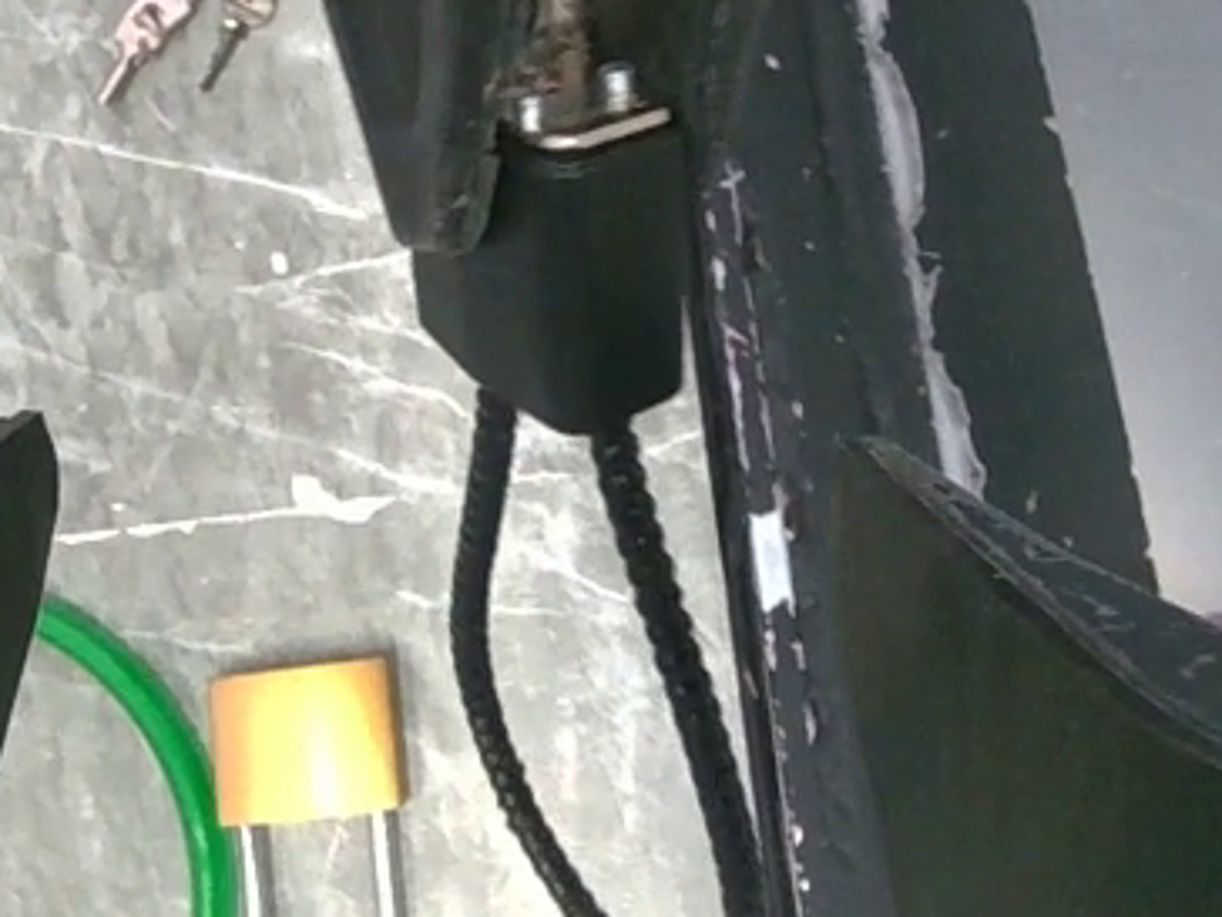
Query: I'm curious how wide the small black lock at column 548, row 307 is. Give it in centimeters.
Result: Just about 2.1 cm.
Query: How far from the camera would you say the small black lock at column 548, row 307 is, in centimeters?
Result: That's 14.0 cm.
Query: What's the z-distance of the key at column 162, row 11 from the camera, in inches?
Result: About 20.5 in.
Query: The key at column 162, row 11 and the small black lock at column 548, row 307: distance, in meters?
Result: ~0.413 m
